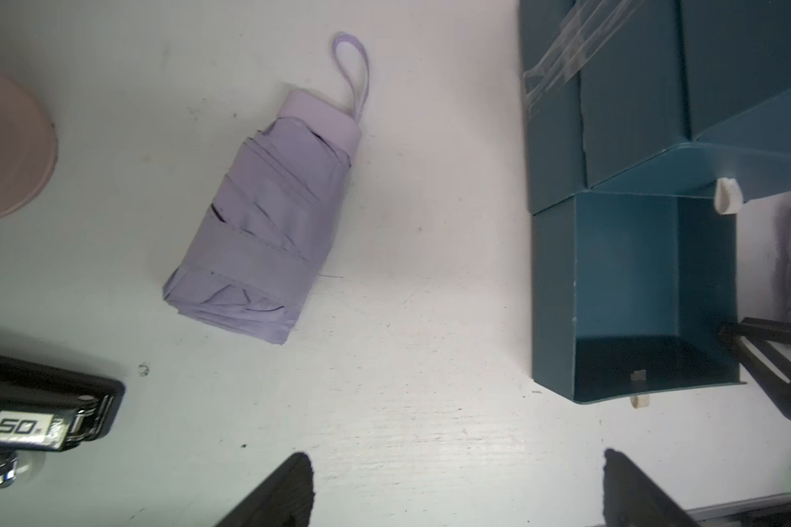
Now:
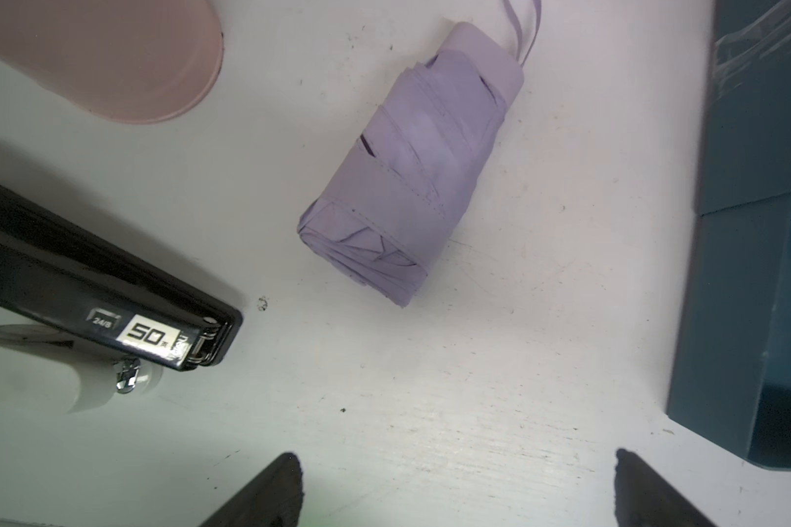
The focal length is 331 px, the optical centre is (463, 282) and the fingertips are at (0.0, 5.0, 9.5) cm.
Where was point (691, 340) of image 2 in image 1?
[538, 316]
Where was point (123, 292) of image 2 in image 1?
out of view
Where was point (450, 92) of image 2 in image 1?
[290, 154]
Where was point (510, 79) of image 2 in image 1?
[346, 133]
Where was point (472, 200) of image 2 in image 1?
[336, 237]
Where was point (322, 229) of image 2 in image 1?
[185, 295]
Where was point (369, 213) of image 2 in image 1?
[228, 272]
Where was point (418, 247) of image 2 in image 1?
[283, 291]
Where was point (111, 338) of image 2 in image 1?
out of view
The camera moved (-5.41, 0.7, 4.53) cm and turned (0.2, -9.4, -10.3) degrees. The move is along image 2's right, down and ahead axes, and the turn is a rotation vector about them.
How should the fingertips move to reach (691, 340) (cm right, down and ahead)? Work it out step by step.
In image 1: (538, 316)
Lens distortion: small
Without the rotation = (538, 316) rotated by (-0.2, 9.4, 10.3) degrees = (590, 338)
Shift in x = 590 − 691 = -101 px
Pixels from centre = 590 − 463 = 127 px
Depth = (focal length × move right − pixels from centre × move ahead) ÷ shift = (331 × (-5.41) − 127 × 4.53) ÷ (-101) = (-1790.71 − 575.31) ÷ (-101) = -2366.02 ÷ (-101) = 23.4 cm
Right of the camera ≈ 16.1 cm
Down from the camera ≈ 3.8 cm
From the fingertips = (right, down, depth) − fingertips = (16.1, 3.8, 23.4) − (0.0, 5.0, 9.5) = (16.1, -1.2, 13.9) cm
Would the fingertips close on that exact spot? no
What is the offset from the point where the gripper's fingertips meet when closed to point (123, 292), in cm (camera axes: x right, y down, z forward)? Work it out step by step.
In image 1: out of view, so can't triangulate
Depth by eye ≈ 15.3 cm
Right of the camera = (x − centre x) × depth ÷ focal length = (123 − 463) × 15.3 ÷ 331 = -15.7 cm
Down from the camera = (y − centre y) × depth ÷ focal length = (292 − 282) × 15.3 ÷ 331 = 0.5 cm
From the fingertips = (right, down, depth) − fingertips = (-15.7, 0.5, 15.3) − (0.0, 5.0, 9.5) = (-15.7, -4.5, 5.8) cm
Would the fingertips close on that exact spot? no
